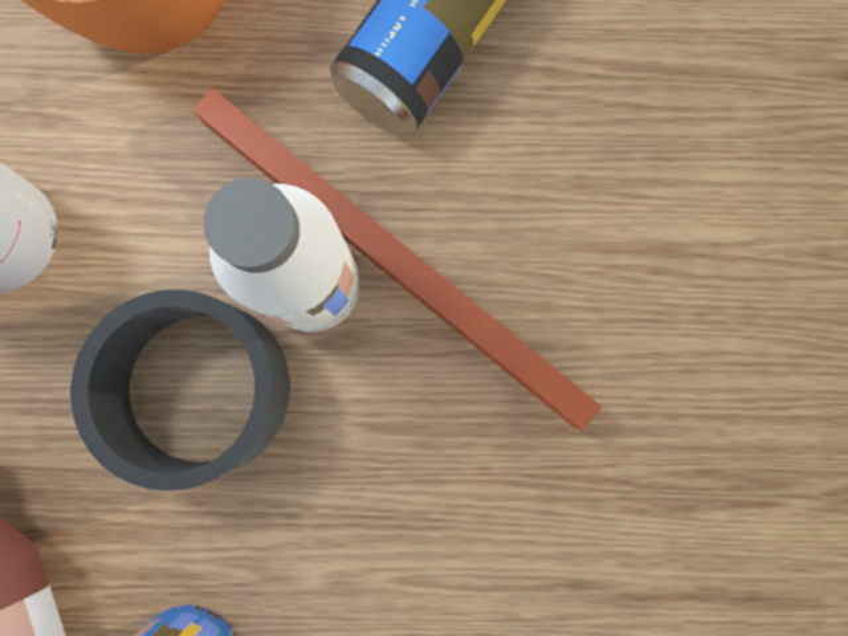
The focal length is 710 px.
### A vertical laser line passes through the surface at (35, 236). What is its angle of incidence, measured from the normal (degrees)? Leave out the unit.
86

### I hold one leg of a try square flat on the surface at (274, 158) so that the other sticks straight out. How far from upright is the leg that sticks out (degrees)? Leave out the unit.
0

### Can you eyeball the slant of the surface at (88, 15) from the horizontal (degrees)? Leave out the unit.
87

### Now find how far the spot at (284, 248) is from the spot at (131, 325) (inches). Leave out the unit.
5.6

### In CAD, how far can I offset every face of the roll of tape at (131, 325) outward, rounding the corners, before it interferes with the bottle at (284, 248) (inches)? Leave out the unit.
0.3

